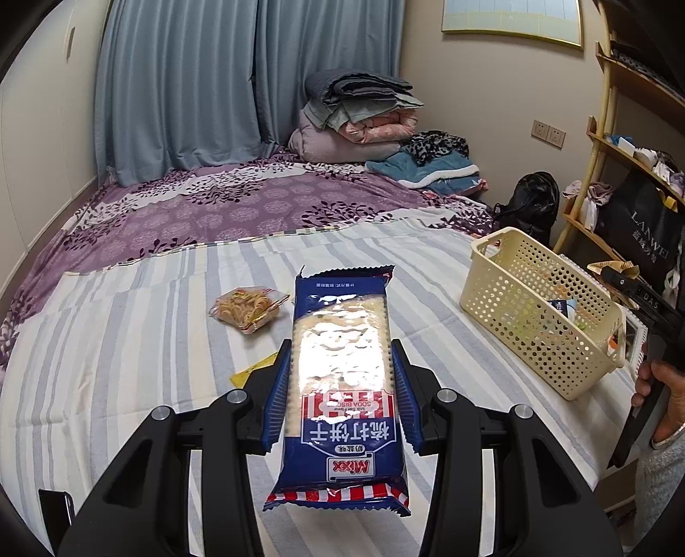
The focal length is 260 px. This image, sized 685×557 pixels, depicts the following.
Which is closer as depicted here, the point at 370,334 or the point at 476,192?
the point at 370,334

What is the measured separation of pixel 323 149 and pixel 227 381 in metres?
1.268

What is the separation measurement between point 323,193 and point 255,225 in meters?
0.347

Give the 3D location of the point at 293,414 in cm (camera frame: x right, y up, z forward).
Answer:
(-1.8, -5.1, 9.1)

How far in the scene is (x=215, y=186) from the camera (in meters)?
0.947

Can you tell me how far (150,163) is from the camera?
1.000m

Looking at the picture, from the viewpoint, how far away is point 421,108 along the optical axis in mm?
1377

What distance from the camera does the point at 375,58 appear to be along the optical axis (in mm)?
1286

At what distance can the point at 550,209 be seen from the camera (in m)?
0.721

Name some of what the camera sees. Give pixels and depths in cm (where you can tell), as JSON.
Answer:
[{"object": "striped sheet", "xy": [128, 342], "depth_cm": 28.5}, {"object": "yellow packet", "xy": [252, 369]}, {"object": "blue soda biscuit pack", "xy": [340, 385], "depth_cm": 10.0}, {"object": "cream perforated basket", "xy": [539, 317], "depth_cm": 26.5}, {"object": "clear-wrapped noodle snack", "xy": [248, 309]}]

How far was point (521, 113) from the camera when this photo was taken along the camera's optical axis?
83.6cm

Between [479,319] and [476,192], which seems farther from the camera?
[476,192]

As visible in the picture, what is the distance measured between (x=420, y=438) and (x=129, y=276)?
2.181 feet

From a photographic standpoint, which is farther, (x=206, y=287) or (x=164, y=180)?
(x=164, y=180)

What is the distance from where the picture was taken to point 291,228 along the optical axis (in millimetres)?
744

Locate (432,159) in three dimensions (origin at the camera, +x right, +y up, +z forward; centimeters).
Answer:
(47.3, 61.8, 118.1)

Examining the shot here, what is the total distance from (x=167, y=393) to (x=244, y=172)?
3.713 feet

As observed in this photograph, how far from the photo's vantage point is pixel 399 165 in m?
1.282
